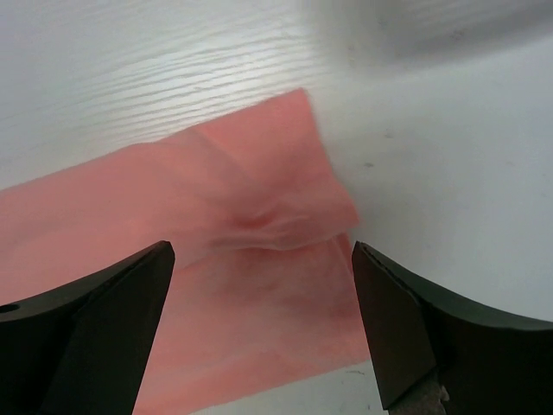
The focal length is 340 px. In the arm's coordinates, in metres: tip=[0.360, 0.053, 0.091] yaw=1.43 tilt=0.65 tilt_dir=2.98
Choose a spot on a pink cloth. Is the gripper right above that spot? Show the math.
Pink cloth: at (240, 189)
Where the gripper would land: (265, 209)
Offset right in the picture: about -0.016 m
Offset up in the picture: about 0.013 m
Picture right, in the arm's axes = (cos(yaw), sin(yaw)) = (cos(1.43), sin(1.43)) = (0.140, 0.990)
Picture up, in the arm's axes = (-sin(yaw), cos(yaw)) = (-0.990, 0.140)
Move = offset right * picture right + offset up * picture up = -0.016 * (0.140, 0.990) + 0.013 * (-0.990, 0.140) = (-0.015, -0.014) m
Goal = tip + move = (0.360, 0.053) + (-0.015, -0.014) = (0.345, 0.039) m
Distance to move = sqrt((-0.015)^2 + (-0.014)^2) = 0.021 m
Lined up (within 0.02 m)? 0.021 >= 0.02, so no
